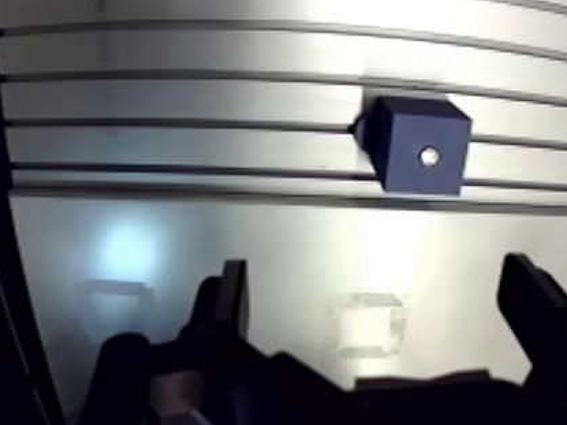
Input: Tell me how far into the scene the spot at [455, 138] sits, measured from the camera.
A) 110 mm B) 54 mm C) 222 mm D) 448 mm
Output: D)
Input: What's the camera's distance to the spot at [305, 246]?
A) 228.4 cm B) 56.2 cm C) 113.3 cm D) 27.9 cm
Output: B)
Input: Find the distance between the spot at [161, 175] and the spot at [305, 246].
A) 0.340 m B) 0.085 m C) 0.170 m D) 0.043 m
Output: C)
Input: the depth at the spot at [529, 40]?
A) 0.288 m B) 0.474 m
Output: B)
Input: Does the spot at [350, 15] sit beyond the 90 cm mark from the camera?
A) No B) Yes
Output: A)
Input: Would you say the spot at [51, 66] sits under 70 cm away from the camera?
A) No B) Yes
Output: B)
